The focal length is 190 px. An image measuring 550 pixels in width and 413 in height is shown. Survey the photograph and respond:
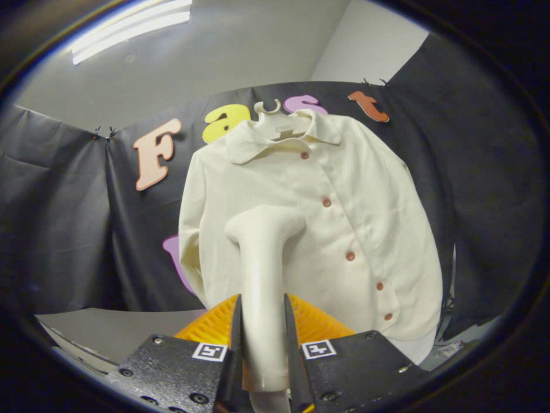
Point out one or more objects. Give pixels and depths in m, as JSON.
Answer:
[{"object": "hanging shirt", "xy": [355, 195], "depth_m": 0.299}, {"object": "buttons", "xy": [326, 202], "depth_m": 0.288}, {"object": "garment steamer", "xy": [261, 270], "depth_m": 0.135}]

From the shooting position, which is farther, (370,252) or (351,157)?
(351,157)

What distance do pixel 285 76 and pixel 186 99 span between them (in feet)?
4.209

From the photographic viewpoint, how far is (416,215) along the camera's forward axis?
282 mm

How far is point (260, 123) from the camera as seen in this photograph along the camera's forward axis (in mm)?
368

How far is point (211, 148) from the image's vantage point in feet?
1.123

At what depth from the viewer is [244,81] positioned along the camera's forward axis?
1837 millimetres

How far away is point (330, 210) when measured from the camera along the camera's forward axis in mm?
283

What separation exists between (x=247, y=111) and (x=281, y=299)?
845mm

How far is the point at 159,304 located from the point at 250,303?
2.270 ft

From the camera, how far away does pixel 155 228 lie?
0.608 metres

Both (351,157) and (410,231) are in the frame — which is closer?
(410,231)

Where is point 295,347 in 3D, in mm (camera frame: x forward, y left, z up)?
(66, -11, -76)

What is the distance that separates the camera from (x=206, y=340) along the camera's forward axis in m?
0.070

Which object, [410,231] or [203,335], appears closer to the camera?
[203,335]

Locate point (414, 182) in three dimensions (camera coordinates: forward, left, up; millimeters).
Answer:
(661, -605, 124)

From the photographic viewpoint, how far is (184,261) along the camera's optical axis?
9.90 inches

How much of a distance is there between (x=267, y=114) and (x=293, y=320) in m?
0.423
